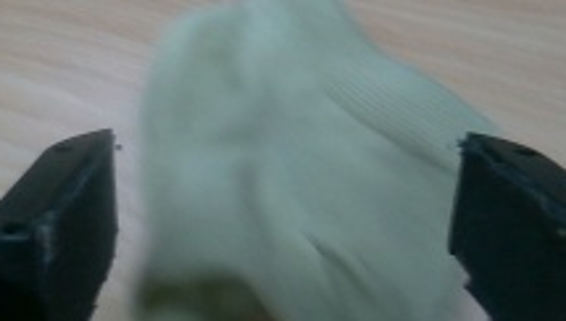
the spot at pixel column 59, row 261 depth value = 7 cm.
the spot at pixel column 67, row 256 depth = 7 cm.
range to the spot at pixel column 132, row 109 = 16 cm.
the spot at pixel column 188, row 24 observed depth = 17 cm.
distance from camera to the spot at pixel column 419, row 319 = 13 cm.
